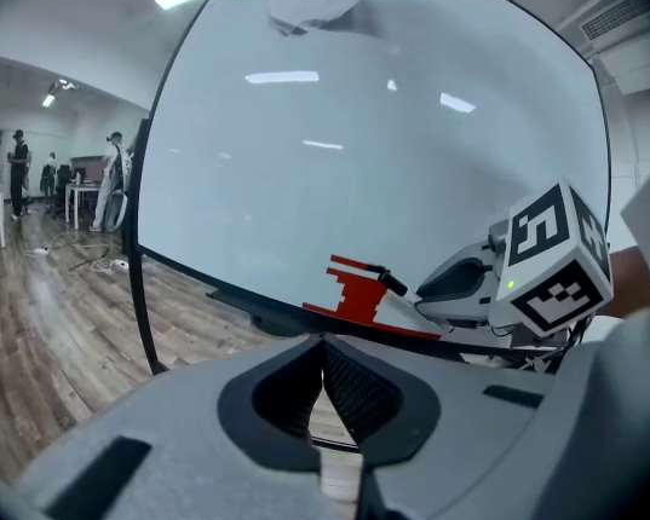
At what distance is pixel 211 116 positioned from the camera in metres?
0.24

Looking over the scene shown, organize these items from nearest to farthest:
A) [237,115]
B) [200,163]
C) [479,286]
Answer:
1. [479,286]
2. [237,115]
3. [200,163]

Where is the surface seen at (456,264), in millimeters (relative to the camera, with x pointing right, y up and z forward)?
(162, -7, 199)

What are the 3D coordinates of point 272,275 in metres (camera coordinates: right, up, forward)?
(-0.087, -0.026, 0.301)

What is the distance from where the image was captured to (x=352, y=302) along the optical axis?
0.29 m

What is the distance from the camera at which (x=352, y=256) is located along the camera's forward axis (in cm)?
27.5

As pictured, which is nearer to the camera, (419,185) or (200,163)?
(419,185)

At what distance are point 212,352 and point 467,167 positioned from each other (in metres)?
1.46

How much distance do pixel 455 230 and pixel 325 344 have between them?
260 mm

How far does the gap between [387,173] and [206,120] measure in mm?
339

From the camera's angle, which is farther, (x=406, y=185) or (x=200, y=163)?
(x=200, y=163)

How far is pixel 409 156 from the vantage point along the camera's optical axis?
0.23 m

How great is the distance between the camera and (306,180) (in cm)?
25.6

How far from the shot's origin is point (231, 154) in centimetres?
25.8

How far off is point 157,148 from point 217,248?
11.09 inches

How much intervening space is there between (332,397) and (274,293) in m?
0.23

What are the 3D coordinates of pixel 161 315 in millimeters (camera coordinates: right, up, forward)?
(-1274, -462, 1122)

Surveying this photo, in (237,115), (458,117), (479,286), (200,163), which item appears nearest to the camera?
(479,286)

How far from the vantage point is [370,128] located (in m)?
0.22

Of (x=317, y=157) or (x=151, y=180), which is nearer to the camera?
(x=317, y=157)

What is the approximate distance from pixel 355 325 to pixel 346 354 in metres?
0.23

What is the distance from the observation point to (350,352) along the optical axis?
8.8 cm

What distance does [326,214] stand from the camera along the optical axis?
26.5 centimetres
